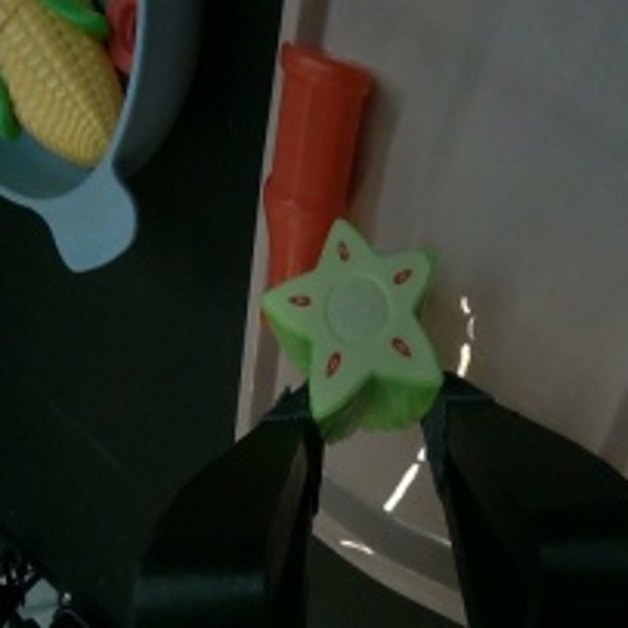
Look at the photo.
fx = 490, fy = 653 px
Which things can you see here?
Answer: A green star-shaped toy fruit, a long orange-red toy, a pale tray, a blue-grey container with toy corn in it, and two dark gripper fingers.
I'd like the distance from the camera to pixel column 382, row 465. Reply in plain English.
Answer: In this image, the depth of pixel column 382, row 465 is roughly 197 millimetres.
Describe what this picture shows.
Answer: A dark two-fingered gripper holds a toy fruit slice over a pale tray with an orange-red toy on it, while a container of toy food sits at the upper left.
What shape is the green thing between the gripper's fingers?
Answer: A five-pointed star
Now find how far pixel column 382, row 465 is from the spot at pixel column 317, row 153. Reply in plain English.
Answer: The straight-line distance between the spot at pixel column 317, row 153 and pixel column 382, row 465 is 98 millimetres.
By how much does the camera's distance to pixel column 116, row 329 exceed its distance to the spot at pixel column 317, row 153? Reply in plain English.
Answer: Relative to the spot at pixel column 317, row 153, pixel column 116, row 329 is further back by 93 millimetres.
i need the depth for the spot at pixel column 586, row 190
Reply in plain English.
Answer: The photo places the spot at pixel column 586, row 190 at a depth of 144 millimetres.
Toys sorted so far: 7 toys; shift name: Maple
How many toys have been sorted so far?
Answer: 7 toys
